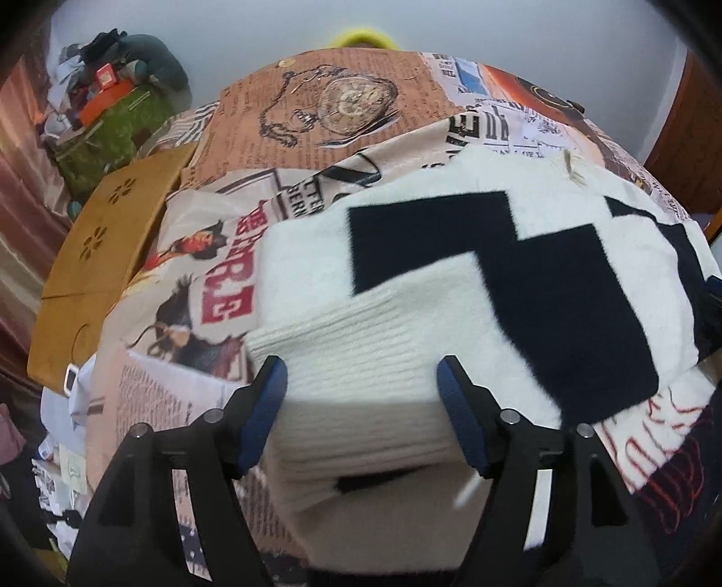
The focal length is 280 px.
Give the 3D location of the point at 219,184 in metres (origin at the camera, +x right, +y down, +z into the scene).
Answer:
(-0.170, -0.128, 0.284)

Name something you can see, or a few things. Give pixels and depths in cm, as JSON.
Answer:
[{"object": "bed", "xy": [316, 117], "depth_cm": 36.6}]

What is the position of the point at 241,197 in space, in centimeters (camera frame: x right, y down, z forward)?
(-13.5, -10.5, 27.8)

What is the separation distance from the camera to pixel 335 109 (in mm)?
361

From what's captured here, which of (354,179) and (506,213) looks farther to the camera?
(354,179)

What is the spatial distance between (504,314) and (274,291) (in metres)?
0.114

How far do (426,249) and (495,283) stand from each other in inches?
1.62

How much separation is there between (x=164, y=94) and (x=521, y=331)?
1.635 meters

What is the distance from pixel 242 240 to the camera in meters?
0.242

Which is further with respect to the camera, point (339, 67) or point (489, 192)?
point (339, 67)

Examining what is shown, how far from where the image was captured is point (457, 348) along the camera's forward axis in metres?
0.111

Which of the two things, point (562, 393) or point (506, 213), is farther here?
point (506, 213)

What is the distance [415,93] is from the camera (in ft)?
1.085

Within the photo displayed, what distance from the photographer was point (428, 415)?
0.325 feet

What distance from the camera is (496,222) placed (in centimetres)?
14.7

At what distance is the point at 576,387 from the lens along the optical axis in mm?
94

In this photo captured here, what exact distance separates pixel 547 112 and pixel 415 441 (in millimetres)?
573

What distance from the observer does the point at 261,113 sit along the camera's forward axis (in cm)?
35.7
